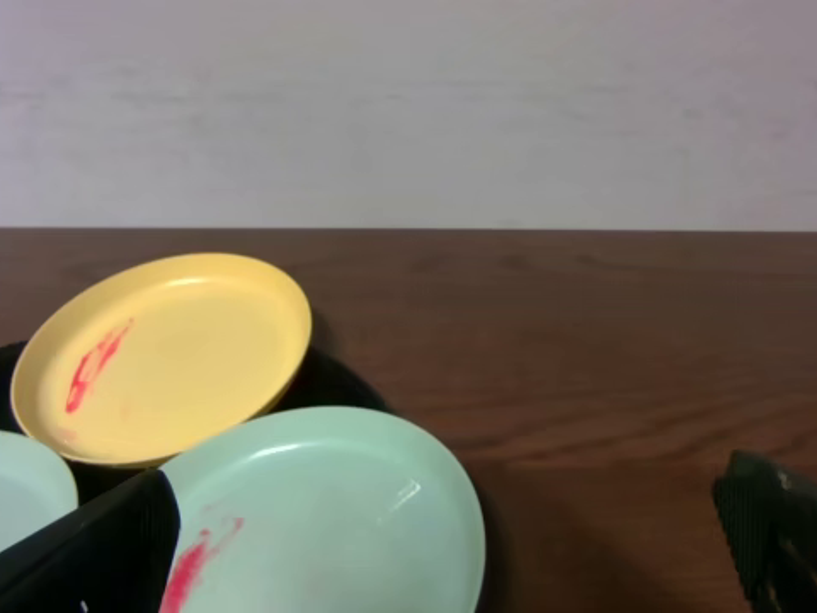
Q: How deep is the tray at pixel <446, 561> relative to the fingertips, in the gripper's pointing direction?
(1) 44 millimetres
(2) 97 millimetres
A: (2) 97 millimetres
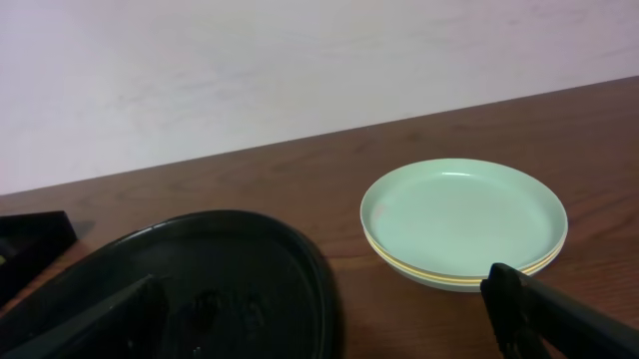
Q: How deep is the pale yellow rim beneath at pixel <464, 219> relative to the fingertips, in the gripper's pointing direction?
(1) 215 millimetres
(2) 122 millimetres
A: (1) 215 millimetres
